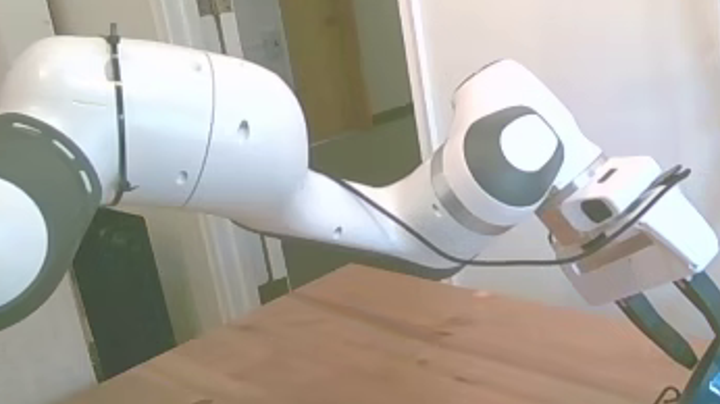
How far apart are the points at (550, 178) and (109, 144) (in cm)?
35.0
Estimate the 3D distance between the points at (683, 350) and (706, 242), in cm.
16.9
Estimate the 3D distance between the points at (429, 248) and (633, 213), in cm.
17.8
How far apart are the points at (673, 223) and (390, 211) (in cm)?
24.4
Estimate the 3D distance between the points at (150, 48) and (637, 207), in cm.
39.8
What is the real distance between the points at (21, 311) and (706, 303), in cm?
53.0
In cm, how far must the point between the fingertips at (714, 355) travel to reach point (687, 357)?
4.0
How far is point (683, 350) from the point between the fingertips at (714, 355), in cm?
4.1
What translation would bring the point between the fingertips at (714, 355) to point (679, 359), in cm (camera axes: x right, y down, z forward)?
-2.5, 1.1, 3.1
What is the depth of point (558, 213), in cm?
73.8
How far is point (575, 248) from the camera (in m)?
0.800
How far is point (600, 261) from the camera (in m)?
0.784
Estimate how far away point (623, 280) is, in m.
0.771
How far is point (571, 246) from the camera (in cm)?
80.3
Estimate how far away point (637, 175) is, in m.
0.697
